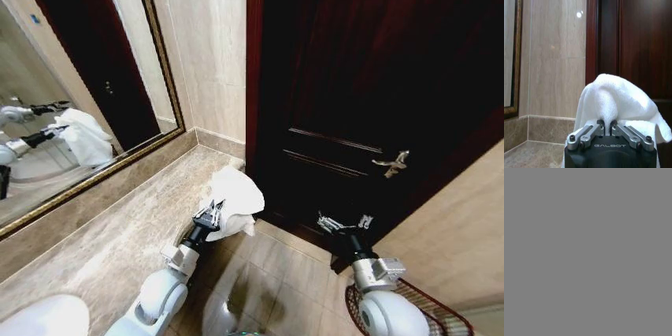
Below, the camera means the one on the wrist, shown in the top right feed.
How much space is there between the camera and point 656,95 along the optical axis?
69.7 centimetres

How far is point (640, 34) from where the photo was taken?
73.9cm

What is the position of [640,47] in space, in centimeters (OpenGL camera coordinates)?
(35.2, 18.8, -73.6)

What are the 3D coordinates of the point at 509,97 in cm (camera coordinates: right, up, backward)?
(-41.0, -5.5, -64.5)

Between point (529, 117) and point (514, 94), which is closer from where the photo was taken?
point (514, 94)

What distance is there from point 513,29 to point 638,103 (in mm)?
744

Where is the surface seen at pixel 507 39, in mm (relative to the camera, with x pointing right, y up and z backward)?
(-436, 184, -675)

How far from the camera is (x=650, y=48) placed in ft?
2.362

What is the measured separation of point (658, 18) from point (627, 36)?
226 millimetres

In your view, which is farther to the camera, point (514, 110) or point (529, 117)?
point (529, 117)

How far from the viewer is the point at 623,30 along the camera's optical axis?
2.514ft

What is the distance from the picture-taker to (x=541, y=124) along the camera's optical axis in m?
0.727

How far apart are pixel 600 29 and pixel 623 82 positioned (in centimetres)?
60.7

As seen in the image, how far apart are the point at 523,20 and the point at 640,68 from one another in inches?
30.85

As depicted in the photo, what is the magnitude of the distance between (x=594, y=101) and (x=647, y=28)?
72.7cm

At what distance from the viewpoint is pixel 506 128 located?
1.994 ft

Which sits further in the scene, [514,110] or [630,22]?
[630,22]

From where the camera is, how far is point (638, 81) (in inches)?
28.60

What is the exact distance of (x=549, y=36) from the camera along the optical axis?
2.560ft

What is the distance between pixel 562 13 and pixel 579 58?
0.265m

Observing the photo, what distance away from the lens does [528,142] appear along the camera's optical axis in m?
0.708
